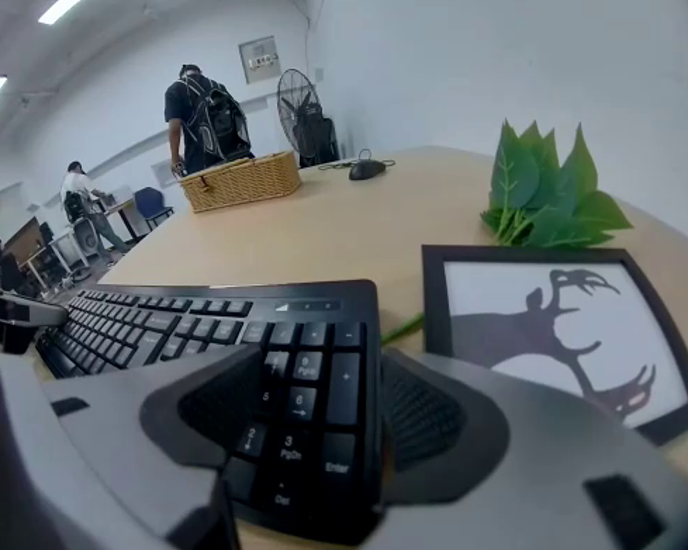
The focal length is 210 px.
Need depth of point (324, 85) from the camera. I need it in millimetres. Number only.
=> 1768
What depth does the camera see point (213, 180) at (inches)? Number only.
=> 16.3
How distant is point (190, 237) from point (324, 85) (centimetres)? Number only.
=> 245.4
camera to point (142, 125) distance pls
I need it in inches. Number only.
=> 63.2
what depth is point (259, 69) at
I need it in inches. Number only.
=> 65.5
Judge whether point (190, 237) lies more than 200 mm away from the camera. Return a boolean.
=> True
